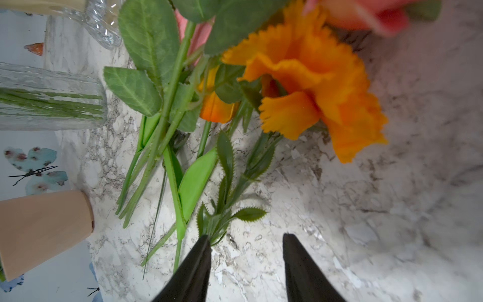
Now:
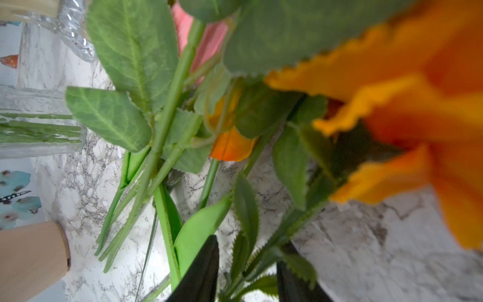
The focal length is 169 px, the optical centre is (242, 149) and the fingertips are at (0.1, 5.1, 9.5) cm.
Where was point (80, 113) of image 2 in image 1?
[113, 85]
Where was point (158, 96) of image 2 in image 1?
[166, 74]
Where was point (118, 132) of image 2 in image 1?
[138, 100]
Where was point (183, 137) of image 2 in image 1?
[183, 102]
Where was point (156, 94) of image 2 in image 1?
[164, 73]
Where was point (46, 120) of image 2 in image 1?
[75, 99]
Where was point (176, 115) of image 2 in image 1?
[178, 88]
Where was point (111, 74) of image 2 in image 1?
[133, 57]
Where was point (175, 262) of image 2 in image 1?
[179, 205]
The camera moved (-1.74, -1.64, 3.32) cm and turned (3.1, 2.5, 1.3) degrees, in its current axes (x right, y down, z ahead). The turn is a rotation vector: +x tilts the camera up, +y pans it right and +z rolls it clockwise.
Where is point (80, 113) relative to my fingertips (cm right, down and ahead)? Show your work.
Match in image 1: (113, 85)
Lens distortion: small
With the camera's turn undone = (113, 85) rotated by (-3.1, -2.5, -1.3) degrees = (102, 96)
Shift in x = 102 − 80 = 22 px
Pixels from centre = 102 − 242 = -140 px
Depth = (focal length × move right − pixels from centre × move ahead) / shift = (169 × (-1.74) − (-140) × 3.32) / 22 = (-294.06 − (-464.8)) / 22 = 170.74 / 22 = 7.8 cm
Right of the camera = (x − centre x) × depth / focal length = (80 − 242) × 7.8 / 169 = -7.5 cm
Down from the camera = (y − centre y) × depth / focal length = (113 − 149) × 7.8 / 169 = -1.7 cm
Offset = (right, down, depth) − fingertips = (-7.5, -1.7, 7.8) − (0.1, 5.1, 9.5) = (-7.6, -6.8, -1.7) cm
Between the fingers? no
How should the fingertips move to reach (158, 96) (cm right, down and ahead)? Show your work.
Match in image 1: (166, 74)
Lens distortion: small, but non-square pixels can throw off triangulation
Depth ≈ 8.1 cm
Right of the camera = (x − centre x) × depth / focal length = (158 − 242) × 8.1 / 169 = -4.0 cm
Down from the camera = (y − centre y) × depth / focal length = (96 − 149) × 8.1 / 169 = -2.5 cm
Offset = (right, down, depth) − fingertips = (-4.0, -2.5, 8.1) − (0.1, 5.1, 9.5) = (-4.1, -7.6, -1.4) cm
Between the fingers? no
